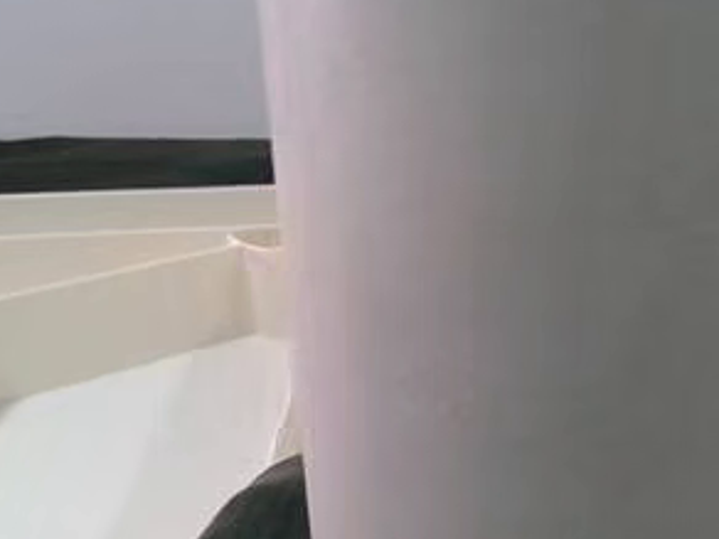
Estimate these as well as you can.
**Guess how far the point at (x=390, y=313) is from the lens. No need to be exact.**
Relative to the camera, the point at (x=390, y=313) sits at a depth of 5 cm.

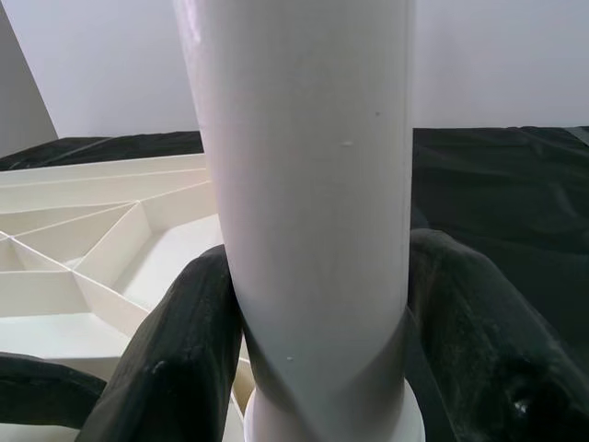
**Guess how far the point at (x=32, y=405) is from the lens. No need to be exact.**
Relative to the camera, the point at (x=32, y=405) sits at a depth of 14 cm.

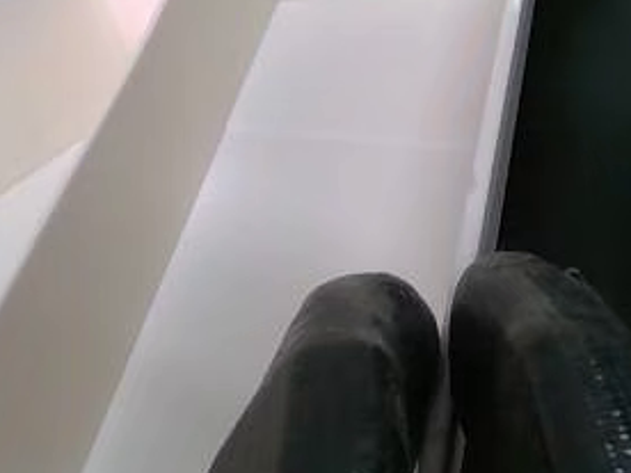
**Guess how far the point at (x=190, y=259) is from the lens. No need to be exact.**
Relative to the camera, the point at (x=190, y=259) sits at a depth of 17 cm.

